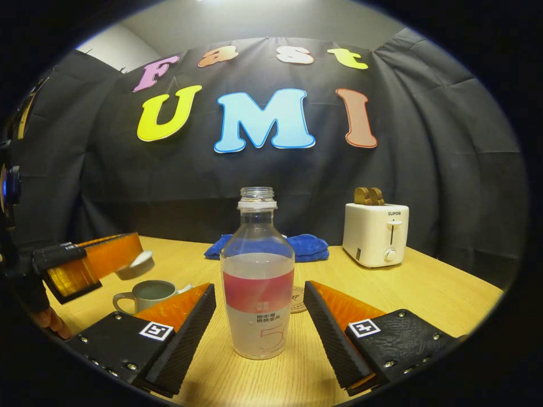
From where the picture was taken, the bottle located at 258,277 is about 11.0 cm away.
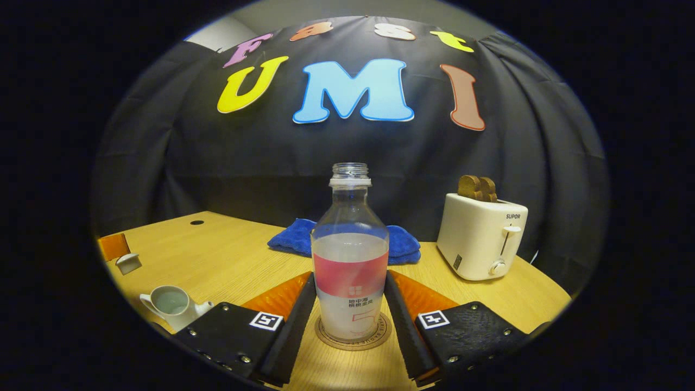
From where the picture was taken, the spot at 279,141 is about 45.0 cm away.
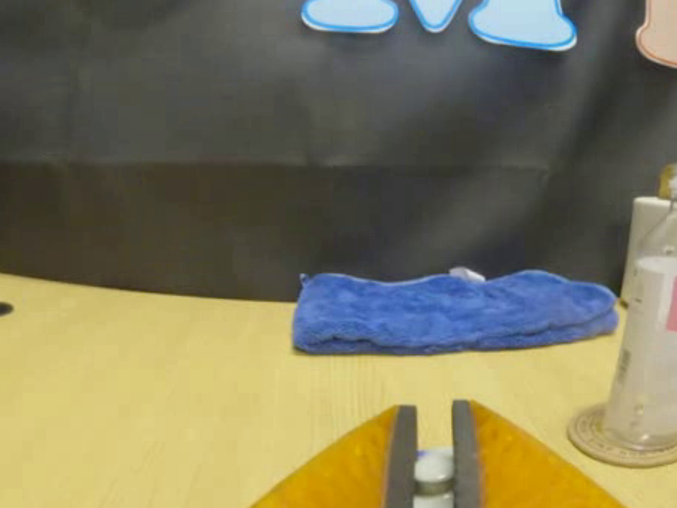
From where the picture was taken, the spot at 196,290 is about 62.1 cm away.
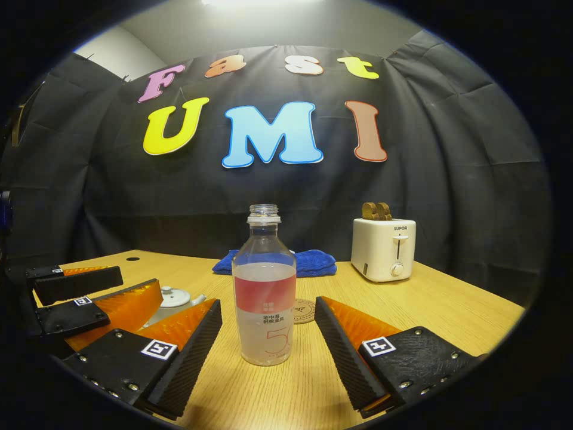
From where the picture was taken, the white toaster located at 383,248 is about 37.2 cm away.
